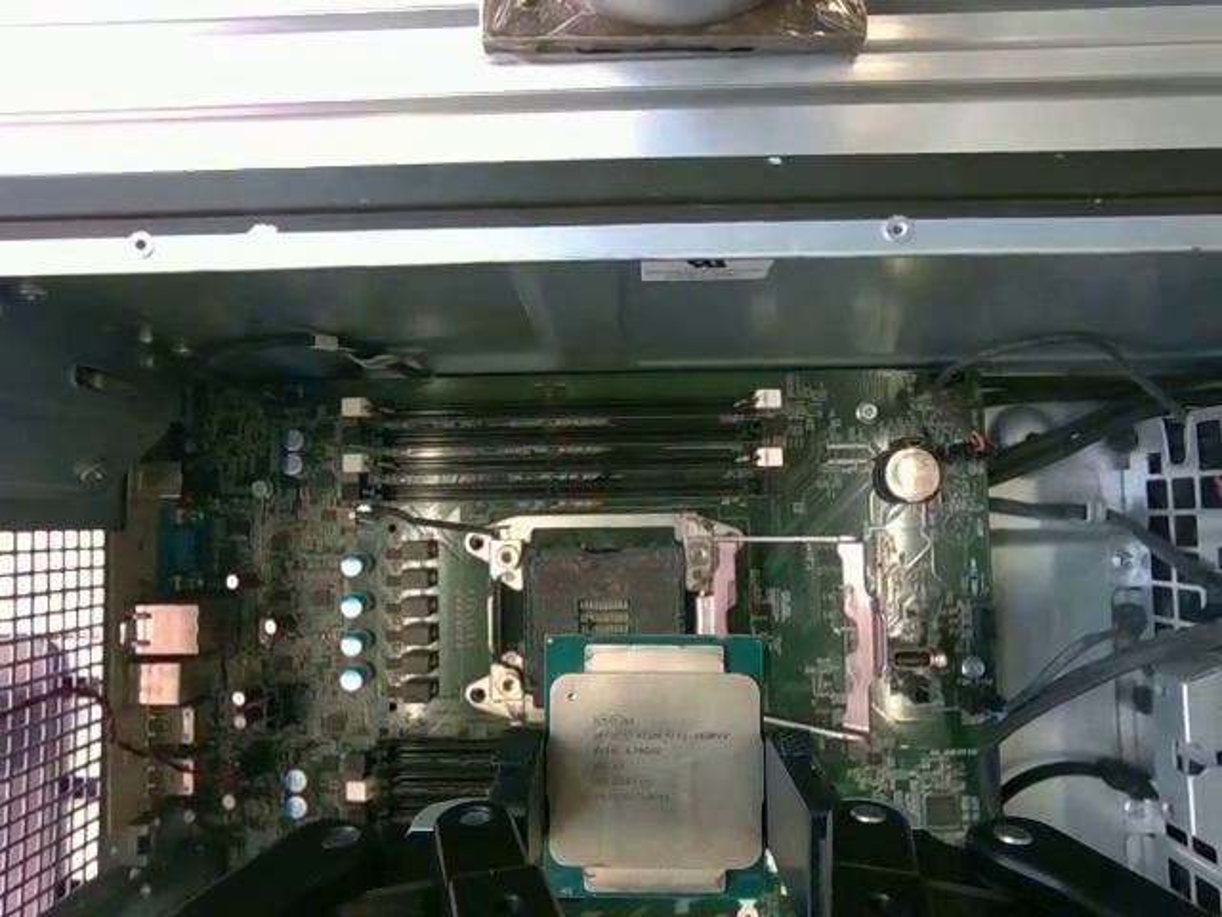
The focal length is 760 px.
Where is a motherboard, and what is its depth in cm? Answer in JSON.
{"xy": [379, 545], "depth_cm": 28.3}
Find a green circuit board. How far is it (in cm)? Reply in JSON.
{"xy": [264, 514], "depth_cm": 28.5}
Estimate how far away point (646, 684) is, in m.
0.15
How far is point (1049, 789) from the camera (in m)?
0.28
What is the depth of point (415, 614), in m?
0.28
